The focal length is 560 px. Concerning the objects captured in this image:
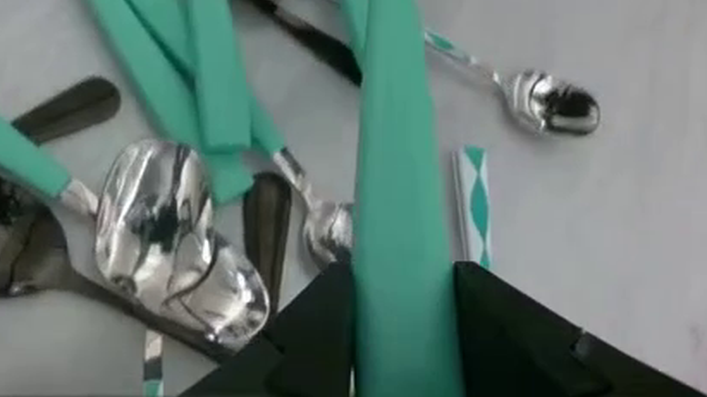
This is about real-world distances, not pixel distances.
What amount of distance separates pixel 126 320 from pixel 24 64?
0.346ft

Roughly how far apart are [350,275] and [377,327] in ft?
0.034

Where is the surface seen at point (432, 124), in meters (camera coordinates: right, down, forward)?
(0.016, -0.015, 0.115)

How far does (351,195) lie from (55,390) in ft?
0.441

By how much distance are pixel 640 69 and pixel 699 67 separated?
5.7 cm

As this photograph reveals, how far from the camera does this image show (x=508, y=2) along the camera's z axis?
12.51 inches

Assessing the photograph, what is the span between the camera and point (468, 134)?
11.06 inches

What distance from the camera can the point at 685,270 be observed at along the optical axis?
1.025ft

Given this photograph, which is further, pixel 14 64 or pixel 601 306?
pixel 601 306

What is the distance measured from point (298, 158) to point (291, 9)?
7.4 cm

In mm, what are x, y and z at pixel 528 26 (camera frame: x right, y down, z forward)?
(100, -99, 318)

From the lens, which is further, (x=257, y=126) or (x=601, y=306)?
(x=601, y=306)

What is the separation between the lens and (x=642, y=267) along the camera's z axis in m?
0.301

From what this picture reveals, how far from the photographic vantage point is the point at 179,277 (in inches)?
7.60

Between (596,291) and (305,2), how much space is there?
204 mm

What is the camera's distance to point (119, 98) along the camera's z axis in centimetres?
21.7

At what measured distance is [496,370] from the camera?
7.9 centimetres

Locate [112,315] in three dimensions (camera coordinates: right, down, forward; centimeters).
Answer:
(-8.6, 4.2, 19.6)

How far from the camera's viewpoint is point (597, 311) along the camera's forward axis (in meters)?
0.281

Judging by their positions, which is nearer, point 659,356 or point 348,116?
point 348,116

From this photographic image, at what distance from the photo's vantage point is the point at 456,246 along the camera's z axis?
0.260m

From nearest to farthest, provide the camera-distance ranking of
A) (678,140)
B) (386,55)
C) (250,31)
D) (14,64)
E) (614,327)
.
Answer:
1. (386,55)
2. (14,64)
3. (250,31)
4. (614,327)
5. (678,140)

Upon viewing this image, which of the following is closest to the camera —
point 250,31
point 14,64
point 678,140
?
point 14,64
